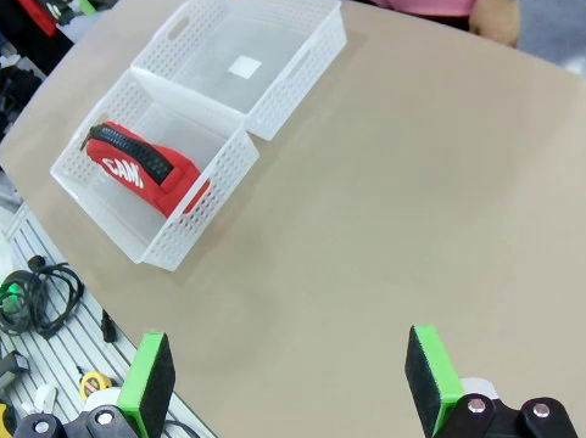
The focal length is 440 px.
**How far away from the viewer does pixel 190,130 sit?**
649 mm

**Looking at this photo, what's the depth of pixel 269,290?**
500 mm

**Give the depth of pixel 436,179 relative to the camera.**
478 mm

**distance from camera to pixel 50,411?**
700 mm

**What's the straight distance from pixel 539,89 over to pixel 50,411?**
955 mm

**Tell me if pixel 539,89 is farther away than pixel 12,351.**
no

